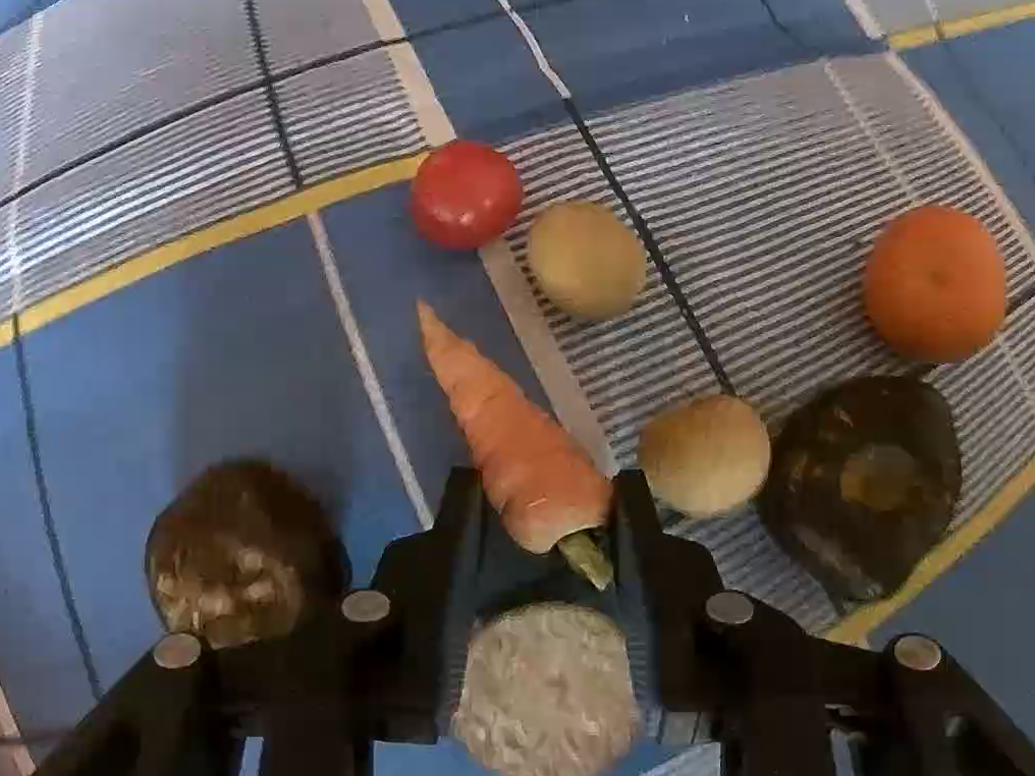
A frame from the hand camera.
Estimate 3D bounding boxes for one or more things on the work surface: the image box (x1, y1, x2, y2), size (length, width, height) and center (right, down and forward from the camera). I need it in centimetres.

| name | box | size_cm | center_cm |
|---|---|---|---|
| dark brown mushroom | [757, 376, 961, 605] | [4.5, 4.4, 2.9] | [7.4, 2.3, 12.4] |
| red cherry tomato | [411, 140, 523, 250] | [2.4, 2.3, 1.8] | [-1.3, -4.2, 14.2] |

